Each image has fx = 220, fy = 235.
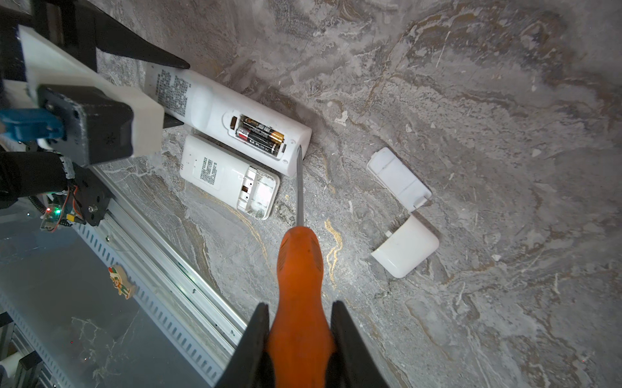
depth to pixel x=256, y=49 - 227mm.
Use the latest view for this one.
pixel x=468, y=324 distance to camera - 219mm.
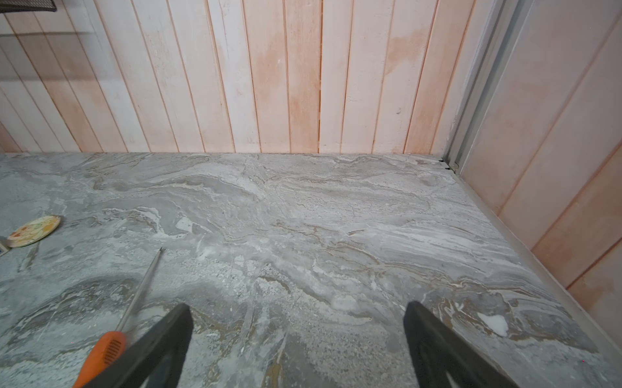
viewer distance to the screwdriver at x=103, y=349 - 163mm.
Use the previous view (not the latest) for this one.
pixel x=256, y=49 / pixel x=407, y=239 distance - 236mm.
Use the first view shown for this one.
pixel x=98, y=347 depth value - 391mm.
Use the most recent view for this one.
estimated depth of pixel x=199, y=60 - 420mm.
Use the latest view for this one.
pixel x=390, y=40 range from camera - 389mm.
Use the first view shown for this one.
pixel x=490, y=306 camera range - 212mm.
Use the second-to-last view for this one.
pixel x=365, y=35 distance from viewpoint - 200mm.
